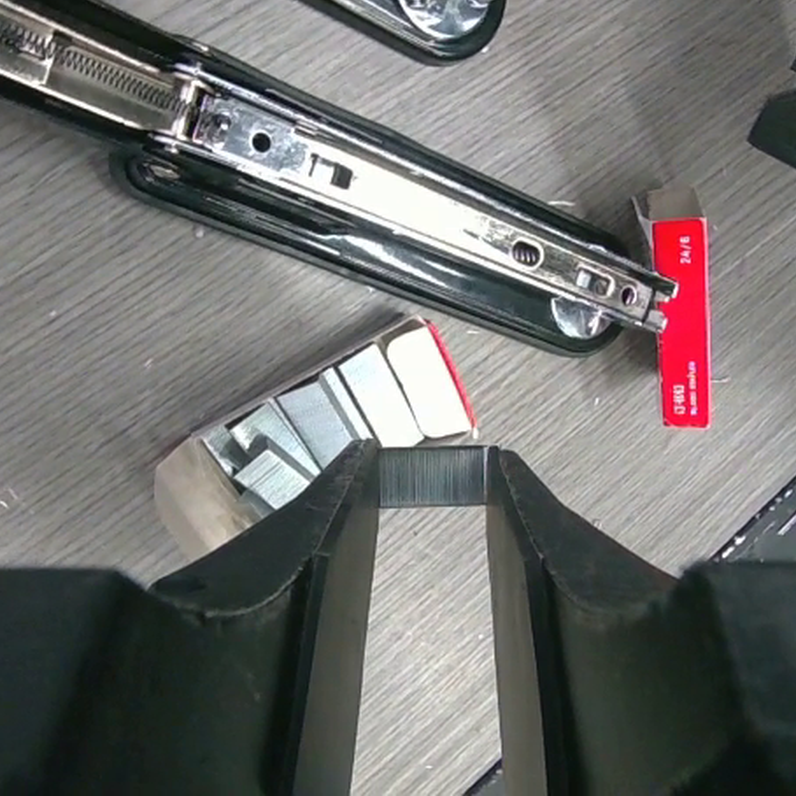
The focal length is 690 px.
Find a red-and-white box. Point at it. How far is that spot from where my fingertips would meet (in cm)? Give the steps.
Where the fingertips would meet: pixel (428, 456), depth ≈ 14.9 cm
Red-and-white box: pixel (674, 218), depth ≈ 19.2 cm
Forward = object depth - fingertip depth = 19.2 - 14.9 = 4.3 cm
Right of the fingertips ≈ 6.8 cm
Down from the fingertips ≈ -6.2 cm
Distance = sqrt(forward^2 + right^2 + down^2) = sqrt(4.3^2 + 6.8^2 + (-6.2)^2) = 10.2 cm
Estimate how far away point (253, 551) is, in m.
0.086
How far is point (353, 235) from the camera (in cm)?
17.0
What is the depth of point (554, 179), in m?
0.209
